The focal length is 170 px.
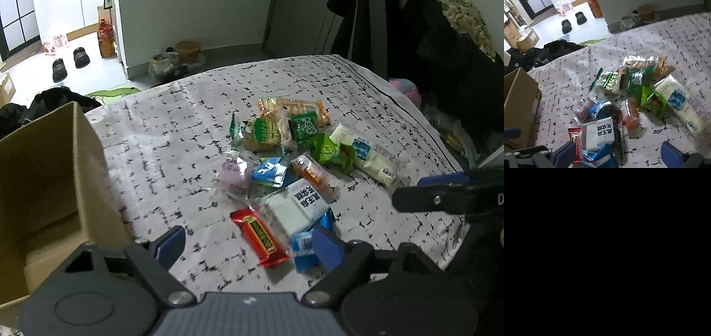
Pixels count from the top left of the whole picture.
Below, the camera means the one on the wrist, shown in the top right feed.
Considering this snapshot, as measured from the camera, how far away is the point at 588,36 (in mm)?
1527

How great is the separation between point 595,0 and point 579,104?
5.122ft

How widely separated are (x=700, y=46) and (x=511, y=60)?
58.09 inches

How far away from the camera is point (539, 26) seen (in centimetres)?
240.1

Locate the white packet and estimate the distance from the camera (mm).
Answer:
(599,134), 259 mm

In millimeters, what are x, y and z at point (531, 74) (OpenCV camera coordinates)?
(-263, -37, 531)

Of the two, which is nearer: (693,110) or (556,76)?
(693,110)

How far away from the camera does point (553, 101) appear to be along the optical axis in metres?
0.402

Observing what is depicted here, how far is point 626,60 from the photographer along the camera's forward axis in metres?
0.354

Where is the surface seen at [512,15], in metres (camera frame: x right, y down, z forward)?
(-1.775, -1.321, 2.548)

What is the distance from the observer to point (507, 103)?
1.012 feet

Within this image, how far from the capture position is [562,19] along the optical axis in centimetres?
216.5

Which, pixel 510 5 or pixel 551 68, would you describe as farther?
pixel 510 5

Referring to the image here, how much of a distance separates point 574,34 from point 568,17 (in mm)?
631

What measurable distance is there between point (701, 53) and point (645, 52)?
13.1 centimetres

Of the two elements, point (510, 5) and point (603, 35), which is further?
point (510, 5)

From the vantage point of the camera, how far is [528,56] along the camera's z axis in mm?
1449

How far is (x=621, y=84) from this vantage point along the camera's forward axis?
30.6 centimetres
